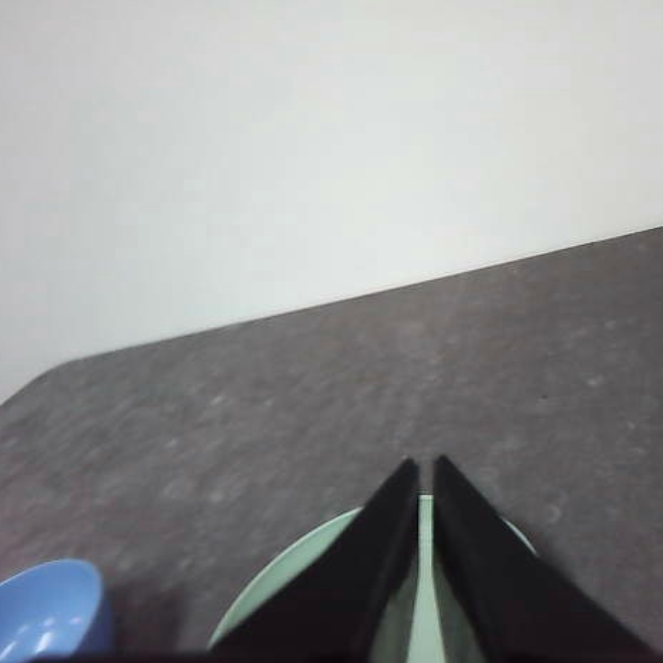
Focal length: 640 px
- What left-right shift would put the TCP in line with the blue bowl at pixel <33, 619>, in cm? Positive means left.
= 26.5
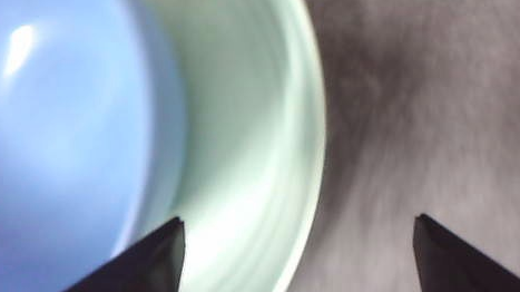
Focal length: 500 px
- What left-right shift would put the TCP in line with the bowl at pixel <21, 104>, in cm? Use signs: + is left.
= 11.3
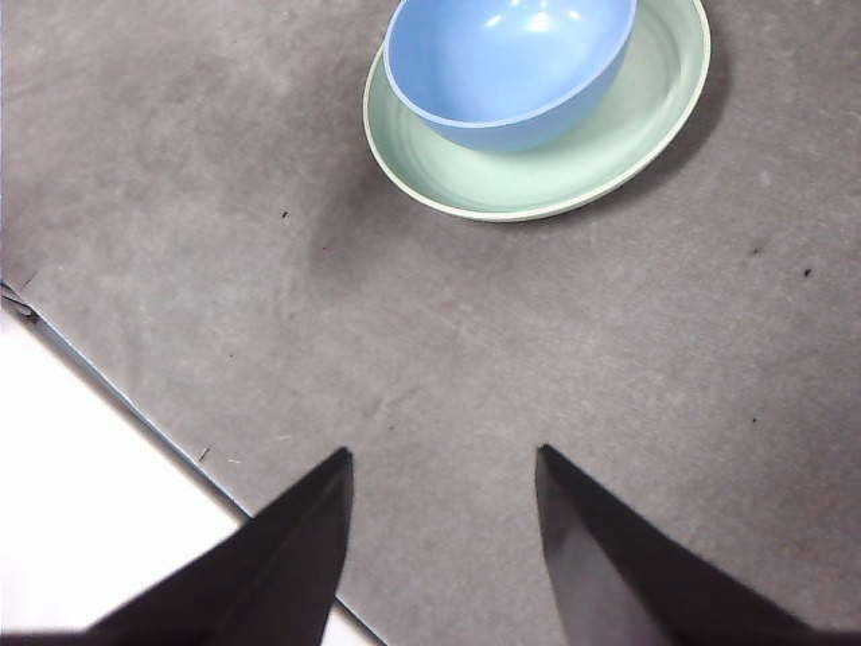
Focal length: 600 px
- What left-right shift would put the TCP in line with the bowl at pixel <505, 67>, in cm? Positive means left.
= -3.9
